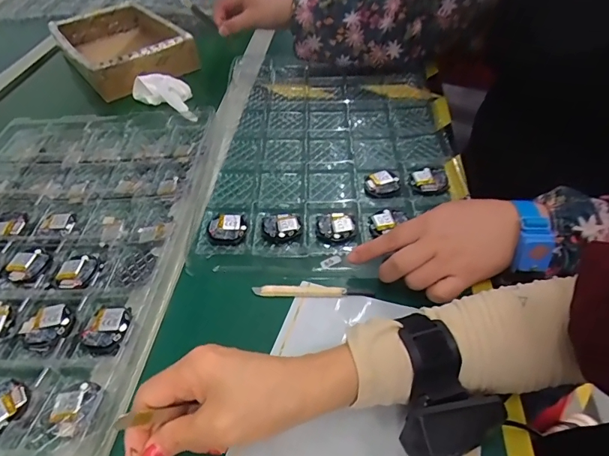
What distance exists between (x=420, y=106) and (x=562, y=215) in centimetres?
30.1

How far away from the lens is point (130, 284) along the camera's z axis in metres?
0.406

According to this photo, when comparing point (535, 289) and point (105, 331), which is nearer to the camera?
point (535, 289)

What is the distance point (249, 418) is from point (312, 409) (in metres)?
0.038

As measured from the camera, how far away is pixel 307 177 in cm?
51.0

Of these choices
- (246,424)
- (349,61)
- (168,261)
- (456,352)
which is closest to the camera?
(246,424)

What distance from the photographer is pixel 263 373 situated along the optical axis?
10.25 inches

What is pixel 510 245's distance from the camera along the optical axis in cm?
36.8

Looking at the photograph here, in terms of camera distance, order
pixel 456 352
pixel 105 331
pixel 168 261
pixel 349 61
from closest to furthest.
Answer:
1. pixel 456 352
2. pixel 105 331
3. pixel 168 261
4. pixel 349 61

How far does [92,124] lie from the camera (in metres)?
0.581

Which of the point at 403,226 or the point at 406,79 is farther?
the point at 406,79

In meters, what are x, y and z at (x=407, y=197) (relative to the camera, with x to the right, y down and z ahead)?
(0.115, -0.034, 0.473)

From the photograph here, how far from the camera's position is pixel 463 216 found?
0.383 m

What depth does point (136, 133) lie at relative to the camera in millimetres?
576

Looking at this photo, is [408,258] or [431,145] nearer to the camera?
[408,258]

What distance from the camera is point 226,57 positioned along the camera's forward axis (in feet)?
2.712

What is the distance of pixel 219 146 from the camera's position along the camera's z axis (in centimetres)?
55.3

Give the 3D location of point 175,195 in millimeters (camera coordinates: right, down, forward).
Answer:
(-147, -37, 481)

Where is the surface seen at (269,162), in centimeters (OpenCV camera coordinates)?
(-4.4, -8.3, 53.5)

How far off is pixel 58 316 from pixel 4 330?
50 mm

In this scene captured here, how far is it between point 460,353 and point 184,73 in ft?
2.148

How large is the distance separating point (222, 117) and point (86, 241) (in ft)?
0.813

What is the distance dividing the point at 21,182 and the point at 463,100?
0.780 meters
